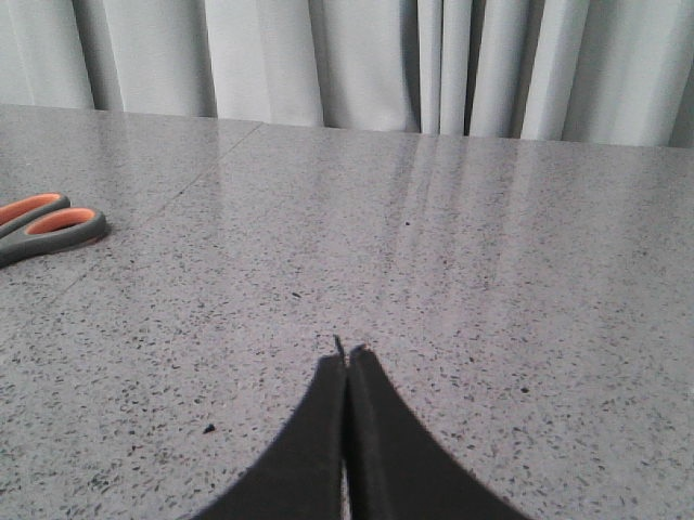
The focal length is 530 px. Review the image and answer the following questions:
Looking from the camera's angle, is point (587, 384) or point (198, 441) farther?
point (587, 384)

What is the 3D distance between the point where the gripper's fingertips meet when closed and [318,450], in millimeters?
41

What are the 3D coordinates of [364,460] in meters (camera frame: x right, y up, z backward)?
(0.002, -0.030, -0.074)

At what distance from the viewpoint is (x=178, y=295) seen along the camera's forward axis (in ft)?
0.95

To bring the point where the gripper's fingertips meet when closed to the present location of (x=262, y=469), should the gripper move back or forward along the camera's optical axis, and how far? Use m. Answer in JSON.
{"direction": "back", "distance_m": 0.045}

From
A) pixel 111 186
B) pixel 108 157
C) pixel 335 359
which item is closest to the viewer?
pixel 335 359

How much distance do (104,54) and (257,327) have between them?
531 mm

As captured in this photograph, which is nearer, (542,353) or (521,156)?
(542,353)

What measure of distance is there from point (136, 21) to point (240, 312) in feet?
1.57

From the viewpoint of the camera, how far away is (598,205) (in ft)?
1.38

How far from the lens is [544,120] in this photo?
1.928 ft

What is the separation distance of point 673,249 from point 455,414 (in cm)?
22.9

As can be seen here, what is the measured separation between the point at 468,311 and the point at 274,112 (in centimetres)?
42.8

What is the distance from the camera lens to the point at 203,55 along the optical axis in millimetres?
639

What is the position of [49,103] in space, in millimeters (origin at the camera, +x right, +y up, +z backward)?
(-373, 180, -662)

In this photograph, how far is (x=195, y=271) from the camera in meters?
0.31

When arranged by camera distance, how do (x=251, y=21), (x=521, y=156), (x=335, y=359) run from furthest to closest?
(x=251, y=21)
(x=521, y=156)
(x=335, y=359)

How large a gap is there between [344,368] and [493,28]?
1.782ft

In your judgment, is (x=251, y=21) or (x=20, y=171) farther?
(x=251, y=21)

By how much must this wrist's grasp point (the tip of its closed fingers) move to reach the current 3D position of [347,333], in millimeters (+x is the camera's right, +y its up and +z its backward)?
(-2, -10, -146)

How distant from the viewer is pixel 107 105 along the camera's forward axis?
67.2 centimetres

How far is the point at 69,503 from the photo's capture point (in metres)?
0.18

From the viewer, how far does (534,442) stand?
0.673 feet

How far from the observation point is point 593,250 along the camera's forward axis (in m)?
0.35

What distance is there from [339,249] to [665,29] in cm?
42.9

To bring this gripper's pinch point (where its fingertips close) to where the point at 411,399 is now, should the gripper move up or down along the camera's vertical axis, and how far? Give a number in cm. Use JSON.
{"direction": "down", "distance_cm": 3.2}

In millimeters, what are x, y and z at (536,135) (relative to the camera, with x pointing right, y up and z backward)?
(207, 126, -597)
